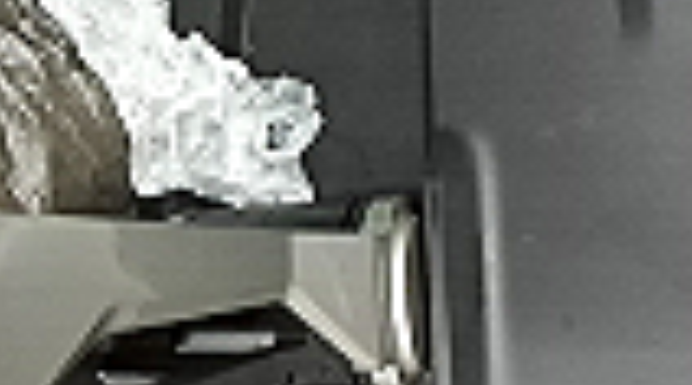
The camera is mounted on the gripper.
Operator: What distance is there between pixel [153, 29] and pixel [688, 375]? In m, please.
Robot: 0.368 m
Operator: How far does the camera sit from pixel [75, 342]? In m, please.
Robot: 0.147 m
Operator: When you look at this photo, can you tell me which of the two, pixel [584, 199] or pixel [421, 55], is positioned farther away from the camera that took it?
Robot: pixel [421, 55]
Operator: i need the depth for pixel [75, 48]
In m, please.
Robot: 0.307 m
